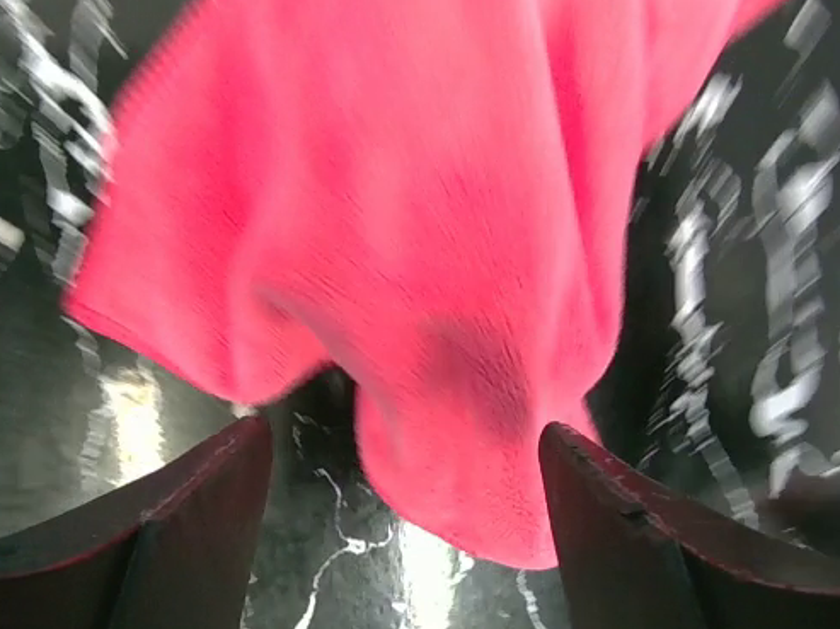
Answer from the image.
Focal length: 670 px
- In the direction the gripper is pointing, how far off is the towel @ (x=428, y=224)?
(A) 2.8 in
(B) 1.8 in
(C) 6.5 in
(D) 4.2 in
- B
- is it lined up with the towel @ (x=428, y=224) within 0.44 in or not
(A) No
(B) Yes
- A
